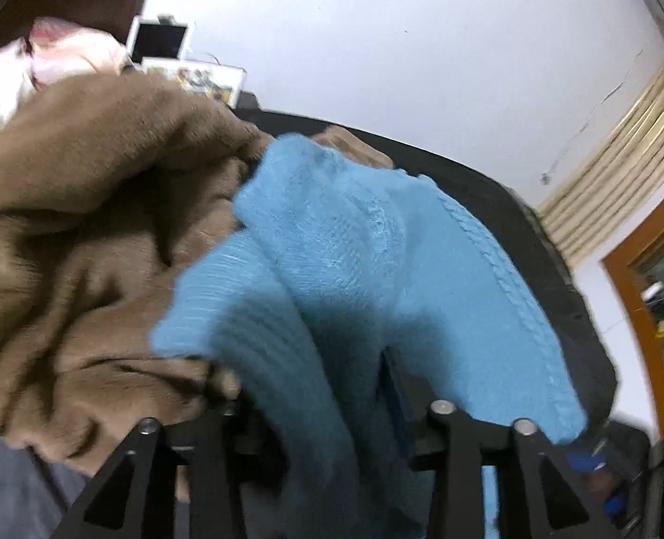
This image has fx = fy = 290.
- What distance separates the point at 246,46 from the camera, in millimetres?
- 704 mm
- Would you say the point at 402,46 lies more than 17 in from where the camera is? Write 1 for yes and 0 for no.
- 1
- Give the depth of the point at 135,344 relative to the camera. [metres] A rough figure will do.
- 0.10 m
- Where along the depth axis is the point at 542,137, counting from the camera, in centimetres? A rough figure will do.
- 95 cm
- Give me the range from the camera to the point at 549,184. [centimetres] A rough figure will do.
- 112 cm
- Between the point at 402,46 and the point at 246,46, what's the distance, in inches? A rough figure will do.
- 20 in
